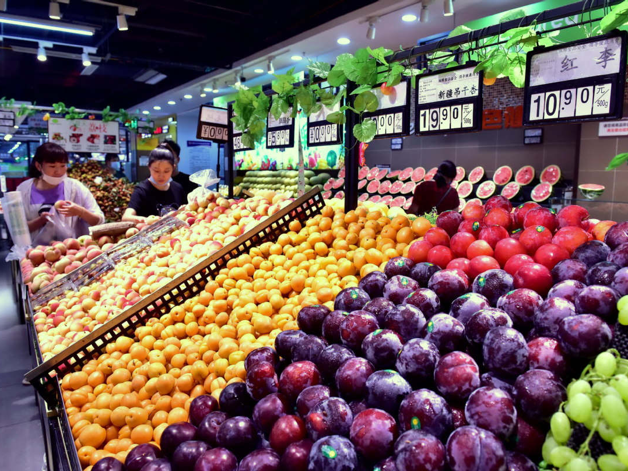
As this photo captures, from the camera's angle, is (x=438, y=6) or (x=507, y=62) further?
(x=438, y=6)

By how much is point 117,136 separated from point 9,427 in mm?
7962

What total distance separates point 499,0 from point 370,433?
17.8 ft

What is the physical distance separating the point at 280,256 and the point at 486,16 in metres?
4.83

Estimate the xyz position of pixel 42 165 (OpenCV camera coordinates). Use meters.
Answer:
(-2.45, -0.63, 4.01)

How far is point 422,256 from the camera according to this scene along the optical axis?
5.28ft

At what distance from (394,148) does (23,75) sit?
11.5m

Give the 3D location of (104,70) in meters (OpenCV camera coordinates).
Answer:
(-5.67, -4.48, 11.97)

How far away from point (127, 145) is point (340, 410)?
18352mm

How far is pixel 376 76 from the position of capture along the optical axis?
7.13 feet

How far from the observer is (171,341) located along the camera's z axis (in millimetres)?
1865

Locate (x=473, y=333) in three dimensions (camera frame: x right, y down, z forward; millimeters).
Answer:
(386, 238, 1053)

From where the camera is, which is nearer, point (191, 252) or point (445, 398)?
point (445, 398)

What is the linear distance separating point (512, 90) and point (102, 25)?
7149 mm

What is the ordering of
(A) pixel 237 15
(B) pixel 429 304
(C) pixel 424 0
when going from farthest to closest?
(A) pixel 237 15 → (C) pixel 424 0 → (B) pixel 429 304

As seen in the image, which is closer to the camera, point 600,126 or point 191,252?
point 191,252

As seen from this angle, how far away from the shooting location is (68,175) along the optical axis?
27.5 feet

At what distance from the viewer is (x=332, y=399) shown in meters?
1.04

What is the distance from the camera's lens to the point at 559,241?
142 cm

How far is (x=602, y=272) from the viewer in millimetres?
1115

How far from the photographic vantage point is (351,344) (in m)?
1.20

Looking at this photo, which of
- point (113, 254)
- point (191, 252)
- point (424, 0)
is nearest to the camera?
point (191, 252)

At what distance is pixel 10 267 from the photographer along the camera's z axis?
8117mm
